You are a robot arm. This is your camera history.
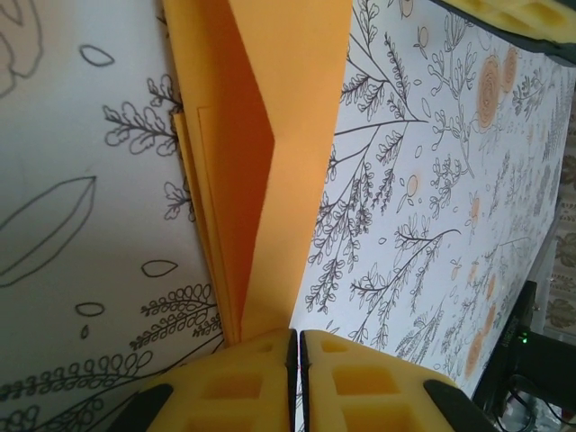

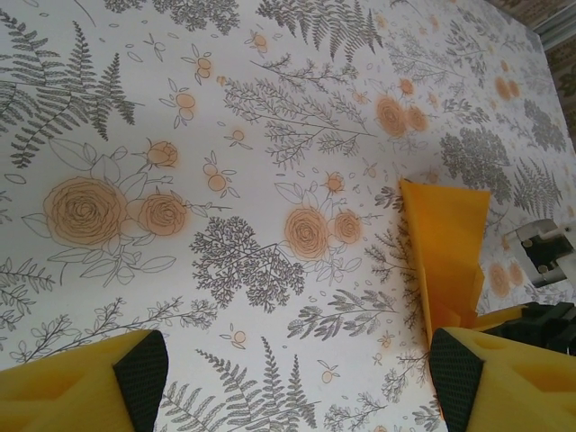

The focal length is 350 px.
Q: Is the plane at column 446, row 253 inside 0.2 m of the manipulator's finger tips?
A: No
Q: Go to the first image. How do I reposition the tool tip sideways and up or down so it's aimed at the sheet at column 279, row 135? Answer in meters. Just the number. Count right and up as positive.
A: 0.00, 0.06
